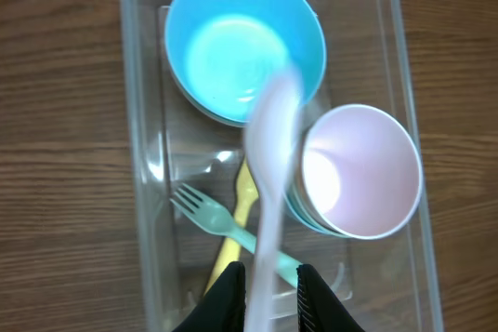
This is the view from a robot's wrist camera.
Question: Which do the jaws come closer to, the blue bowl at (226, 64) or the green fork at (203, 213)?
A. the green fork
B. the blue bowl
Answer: A

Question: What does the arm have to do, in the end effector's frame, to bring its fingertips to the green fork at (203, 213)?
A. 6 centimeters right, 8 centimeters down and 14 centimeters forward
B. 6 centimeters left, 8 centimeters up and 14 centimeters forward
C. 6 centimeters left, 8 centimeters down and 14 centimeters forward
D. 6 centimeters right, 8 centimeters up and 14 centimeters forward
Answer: C

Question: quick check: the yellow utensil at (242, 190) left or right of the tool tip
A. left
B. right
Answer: A

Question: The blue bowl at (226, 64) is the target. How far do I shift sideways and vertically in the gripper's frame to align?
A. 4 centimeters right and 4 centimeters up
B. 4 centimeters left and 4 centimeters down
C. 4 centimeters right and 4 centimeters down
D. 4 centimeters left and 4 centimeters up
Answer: D

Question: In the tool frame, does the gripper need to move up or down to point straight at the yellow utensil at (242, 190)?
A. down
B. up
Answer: A

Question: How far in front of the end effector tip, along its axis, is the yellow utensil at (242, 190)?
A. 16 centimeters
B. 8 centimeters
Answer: A

